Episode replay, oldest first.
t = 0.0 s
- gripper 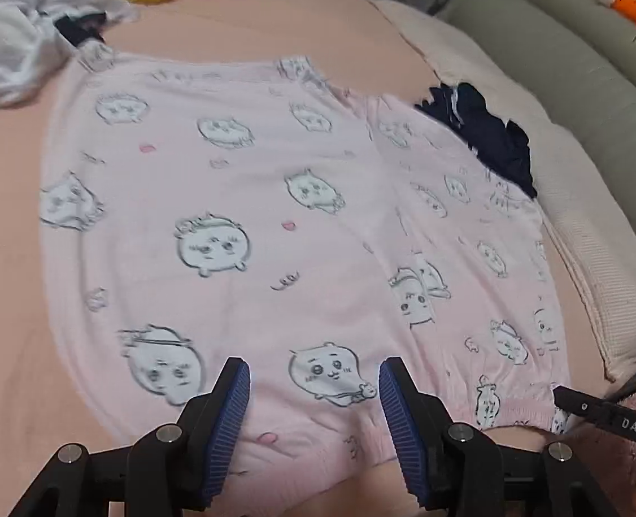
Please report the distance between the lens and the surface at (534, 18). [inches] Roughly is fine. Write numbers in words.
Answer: Thirty-one inches.
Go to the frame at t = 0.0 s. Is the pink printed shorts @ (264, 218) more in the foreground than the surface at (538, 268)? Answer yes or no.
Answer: Yes.
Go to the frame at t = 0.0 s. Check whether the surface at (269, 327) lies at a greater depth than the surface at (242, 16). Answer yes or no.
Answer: No.
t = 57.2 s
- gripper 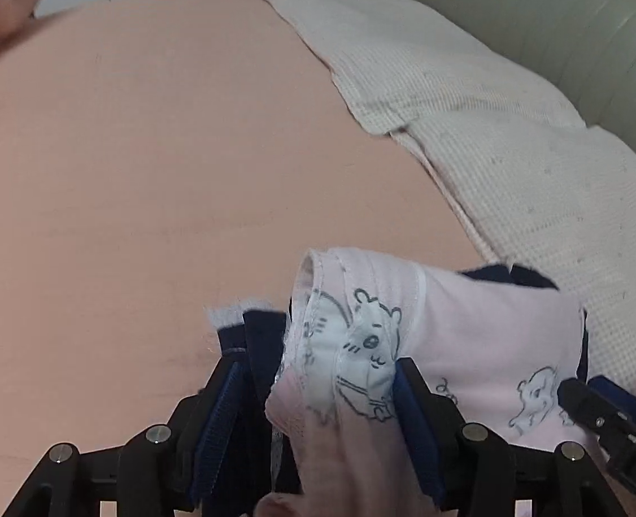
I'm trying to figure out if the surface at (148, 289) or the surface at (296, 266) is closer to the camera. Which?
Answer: The surface at (148, 289).
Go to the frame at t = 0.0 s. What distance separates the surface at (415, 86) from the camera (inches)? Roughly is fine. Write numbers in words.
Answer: Twenty-one inches.
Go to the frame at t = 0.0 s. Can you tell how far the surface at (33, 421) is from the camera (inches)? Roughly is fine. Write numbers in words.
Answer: Four inches.
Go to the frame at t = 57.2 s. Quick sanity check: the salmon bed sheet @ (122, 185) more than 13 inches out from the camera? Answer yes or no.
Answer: No.
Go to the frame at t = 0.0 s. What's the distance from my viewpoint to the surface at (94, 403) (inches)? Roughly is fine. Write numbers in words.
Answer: Four inches.
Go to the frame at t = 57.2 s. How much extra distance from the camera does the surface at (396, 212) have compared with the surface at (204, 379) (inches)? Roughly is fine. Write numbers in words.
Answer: Four inches.
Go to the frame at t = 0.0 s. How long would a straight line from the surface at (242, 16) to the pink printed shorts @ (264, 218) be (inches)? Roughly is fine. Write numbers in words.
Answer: Fifteen inches.
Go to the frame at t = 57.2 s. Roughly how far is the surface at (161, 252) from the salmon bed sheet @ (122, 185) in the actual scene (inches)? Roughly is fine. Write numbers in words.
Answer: Three inches.
